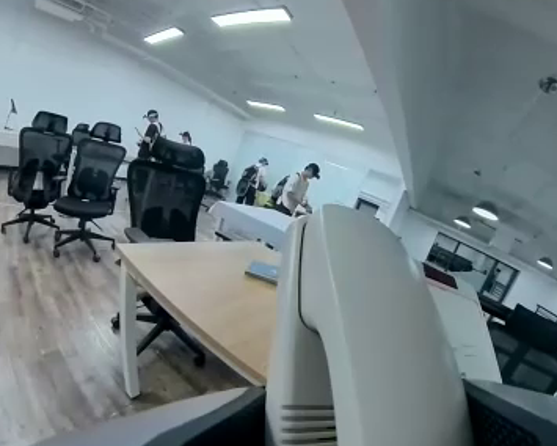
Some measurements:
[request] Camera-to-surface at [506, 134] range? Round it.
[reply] 2.70 metres
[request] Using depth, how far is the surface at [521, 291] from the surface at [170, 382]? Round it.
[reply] 7.60 metres
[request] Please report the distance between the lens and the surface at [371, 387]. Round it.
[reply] 0.05 metres
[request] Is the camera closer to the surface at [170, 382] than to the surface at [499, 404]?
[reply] no
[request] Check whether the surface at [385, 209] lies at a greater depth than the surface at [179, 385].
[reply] yes
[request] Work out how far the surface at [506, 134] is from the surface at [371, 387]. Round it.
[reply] 4.66 metres
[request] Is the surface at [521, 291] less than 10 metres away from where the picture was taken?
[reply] yes
